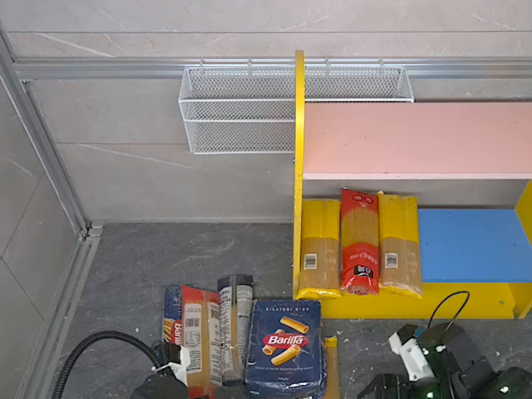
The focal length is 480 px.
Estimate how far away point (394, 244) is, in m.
0.958
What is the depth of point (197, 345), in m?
0.941
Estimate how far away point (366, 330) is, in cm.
102.5
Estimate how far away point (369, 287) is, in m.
0.890
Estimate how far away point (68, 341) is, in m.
1.014
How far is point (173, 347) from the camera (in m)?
0.685
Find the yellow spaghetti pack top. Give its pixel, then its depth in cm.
(320, 221), 99.7 cm
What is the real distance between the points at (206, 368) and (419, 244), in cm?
49.5
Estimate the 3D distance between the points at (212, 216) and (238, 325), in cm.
38.0
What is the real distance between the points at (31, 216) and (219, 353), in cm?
50.6
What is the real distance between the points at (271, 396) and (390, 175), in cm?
44.2
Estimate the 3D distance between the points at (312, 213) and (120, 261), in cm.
49.0
